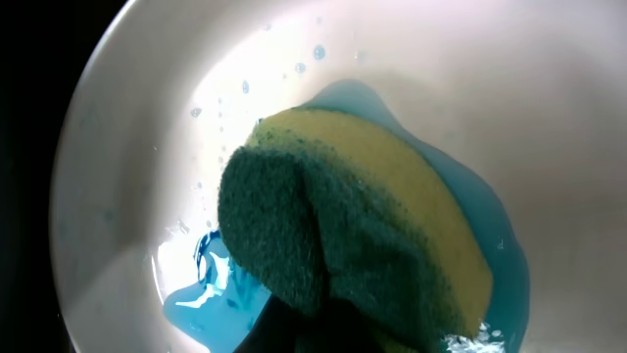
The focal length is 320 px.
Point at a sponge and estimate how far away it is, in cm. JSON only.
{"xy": [345, 226], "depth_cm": 7.6}
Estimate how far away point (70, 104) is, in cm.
9.3
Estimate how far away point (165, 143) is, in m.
0.097
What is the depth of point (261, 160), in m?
0.082
